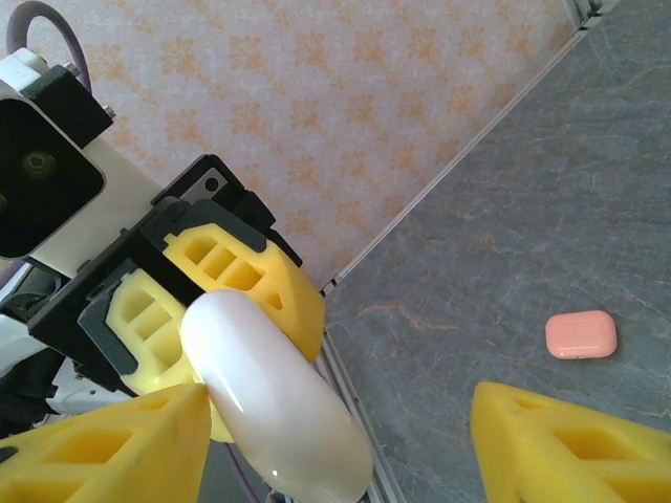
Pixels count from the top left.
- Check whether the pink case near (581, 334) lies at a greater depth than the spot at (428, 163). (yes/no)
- no
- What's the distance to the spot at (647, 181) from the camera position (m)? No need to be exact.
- Maybe 0.44 metres.
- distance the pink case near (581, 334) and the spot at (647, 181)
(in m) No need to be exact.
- Best guess: 0.20 metres.
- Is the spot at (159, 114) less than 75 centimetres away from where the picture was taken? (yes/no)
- yes
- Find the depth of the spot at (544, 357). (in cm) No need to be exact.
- It's about 41 centimetres away.
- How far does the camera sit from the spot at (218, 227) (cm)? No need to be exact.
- Estimated at 14 centimetres.
